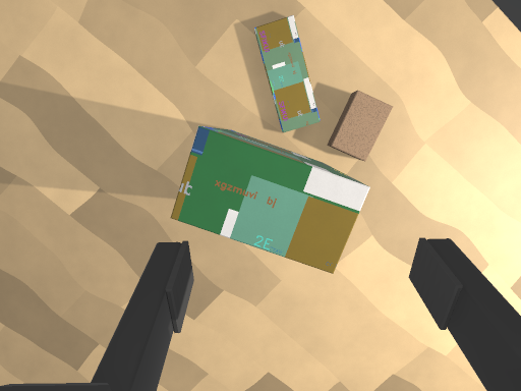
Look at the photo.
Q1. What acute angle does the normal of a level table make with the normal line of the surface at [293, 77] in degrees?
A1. 0 deg.

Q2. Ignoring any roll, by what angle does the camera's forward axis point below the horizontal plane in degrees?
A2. 79 deg.

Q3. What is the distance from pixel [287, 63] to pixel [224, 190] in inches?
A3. 7.4 inches.

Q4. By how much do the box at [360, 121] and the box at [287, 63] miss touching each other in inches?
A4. 0.7 inches.

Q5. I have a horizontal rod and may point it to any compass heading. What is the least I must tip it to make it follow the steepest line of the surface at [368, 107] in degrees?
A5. 0 deg.

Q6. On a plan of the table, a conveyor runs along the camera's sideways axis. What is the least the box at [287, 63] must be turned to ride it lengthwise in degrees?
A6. 74 deg.

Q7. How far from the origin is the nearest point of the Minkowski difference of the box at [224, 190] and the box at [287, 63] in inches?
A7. 0.6 inches.

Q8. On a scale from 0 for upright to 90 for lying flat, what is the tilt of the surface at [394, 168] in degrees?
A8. 90 deg.

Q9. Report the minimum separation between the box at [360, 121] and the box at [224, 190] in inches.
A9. 0.7 inches.

